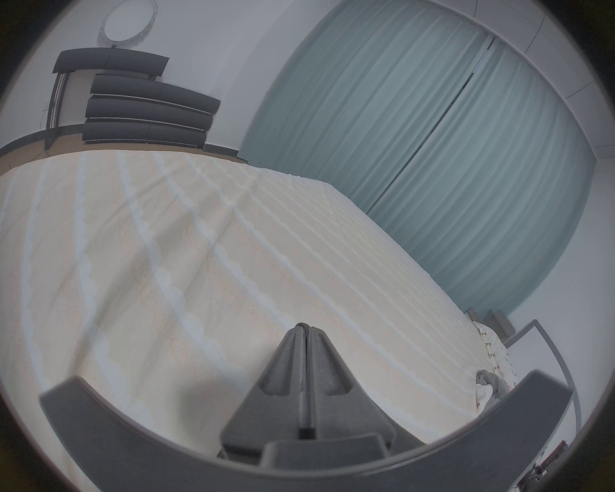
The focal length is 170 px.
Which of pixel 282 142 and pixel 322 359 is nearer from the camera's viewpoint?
pixel 322 359

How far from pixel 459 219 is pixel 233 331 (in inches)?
59.19

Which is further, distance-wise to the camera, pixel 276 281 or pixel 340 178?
pixel 340 178

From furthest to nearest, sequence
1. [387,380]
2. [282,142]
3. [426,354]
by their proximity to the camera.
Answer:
1. [282,142]
2. [426,354]
3. [387,380]

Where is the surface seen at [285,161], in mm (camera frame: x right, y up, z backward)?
(-215, 853, -1558)

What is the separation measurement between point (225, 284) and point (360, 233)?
0.534 metres

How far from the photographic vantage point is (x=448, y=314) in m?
0.571

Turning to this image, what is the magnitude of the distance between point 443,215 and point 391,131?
758 mm

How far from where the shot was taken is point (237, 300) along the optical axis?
15.8 centimetres

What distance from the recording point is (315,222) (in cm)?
42.6

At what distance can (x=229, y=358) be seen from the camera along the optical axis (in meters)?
0.113

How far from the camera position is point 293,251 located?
0.278 metres

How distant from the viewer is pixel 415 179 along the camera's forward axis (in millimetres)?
1065

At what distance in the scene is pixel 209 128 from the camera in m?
1.286

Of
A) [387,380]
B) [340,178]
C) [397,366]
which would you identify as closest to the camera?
[387,380]

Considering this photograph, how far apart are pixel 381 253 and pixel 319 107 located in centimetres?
147.3

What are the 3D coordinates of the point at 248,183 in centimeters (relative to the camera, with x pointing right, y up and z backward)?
(-14.3, 15.4, -38.1)

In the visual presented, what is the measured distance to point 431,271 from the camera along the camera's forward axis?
3.787ft

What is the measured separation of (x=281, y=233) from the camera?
0.982 feet

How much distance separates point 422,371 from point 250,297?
0.322 m

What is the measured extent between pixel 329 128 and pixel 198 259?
1.561 m

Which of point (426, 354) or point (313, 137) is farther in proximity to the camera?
point (313, 137)

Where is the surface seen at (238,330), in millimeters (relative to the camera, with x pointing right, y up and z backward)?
(-63, -78, -136)
